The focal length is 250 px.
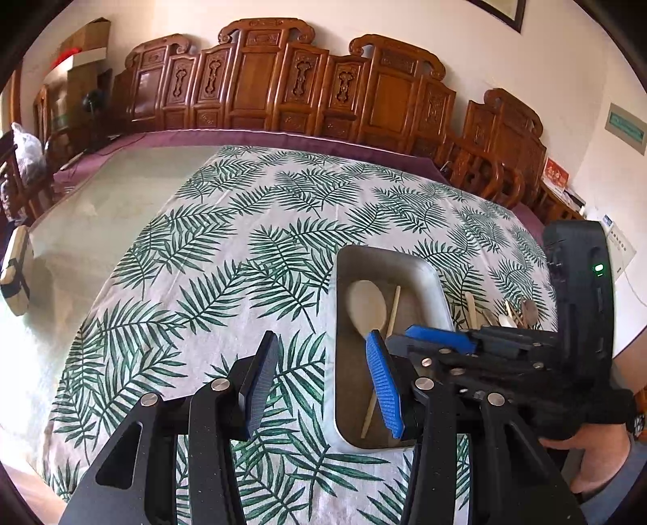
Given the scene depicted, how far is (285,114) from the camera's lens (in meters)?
1.045

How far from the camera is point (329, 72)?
92.5cm

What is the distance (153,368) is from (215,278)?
129mm

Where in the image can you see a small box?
(15, 268)

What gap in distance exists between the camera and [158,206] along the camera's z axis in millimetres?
354

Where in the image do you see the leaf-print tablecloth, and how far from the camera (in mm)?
[242, 242], 325 mm

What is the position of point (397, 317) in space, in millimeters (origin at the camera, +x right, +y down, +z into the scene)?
(87, 49, 279)

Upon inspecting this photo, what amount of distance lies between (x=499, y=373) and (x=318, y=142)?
1132mm

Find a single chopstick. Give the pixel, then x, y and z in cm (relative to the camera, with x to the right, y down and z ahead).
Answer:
[395, 305], at (8.7, 3.6, 28.9)

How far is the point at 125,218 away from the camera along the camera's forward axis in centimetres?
32.2

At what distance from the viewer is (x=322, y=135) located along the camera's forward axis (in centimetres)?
111.0

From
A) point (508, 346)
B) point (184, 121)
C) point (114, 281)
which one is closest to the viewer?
point (508, 346)

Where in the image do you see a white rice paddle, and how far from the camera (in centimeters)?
(367,307), 25.7 centimeters

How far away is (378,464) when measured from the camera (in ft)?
0.542

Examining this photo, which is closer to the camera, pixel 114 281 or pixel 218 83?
pixel 114 281

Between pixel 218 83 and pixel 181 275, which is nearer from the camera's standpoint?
pixel 181 275

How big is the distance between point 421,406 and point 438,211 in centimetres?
52.9

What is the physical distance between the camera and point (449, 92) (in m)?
0.927

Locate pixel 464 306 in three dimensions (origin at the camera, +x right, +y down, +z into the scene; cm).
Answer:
(20.3, 4.5, 31.4)

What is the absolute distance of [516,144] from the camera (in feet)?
3.339

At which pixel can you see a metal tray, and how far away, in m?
[428, 278], 0.278 m

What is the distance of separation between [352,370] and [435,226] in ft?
1.154
